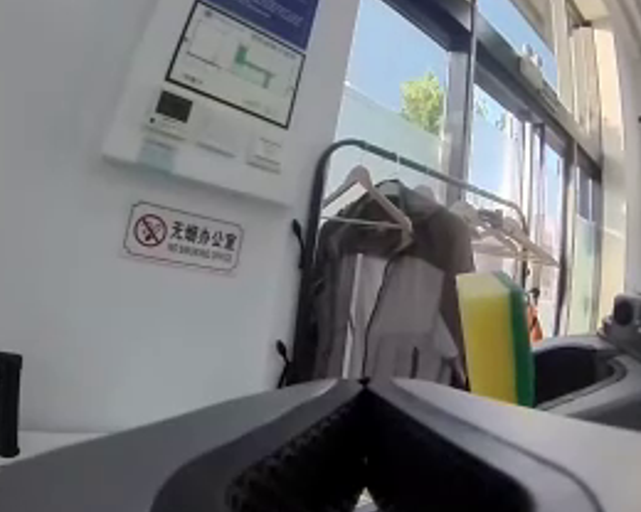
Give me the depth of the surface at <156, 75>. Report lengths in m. 0.677
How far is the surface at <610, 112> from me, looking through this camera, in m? 3.118
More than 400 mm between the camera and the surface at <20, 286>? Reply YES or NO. YES
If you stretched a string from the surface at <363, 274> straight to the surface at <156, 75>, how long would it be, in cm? 70.9
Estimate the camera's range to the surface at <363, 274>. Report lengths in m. 1.023
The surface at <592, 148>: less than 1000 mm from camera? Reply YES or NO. NO
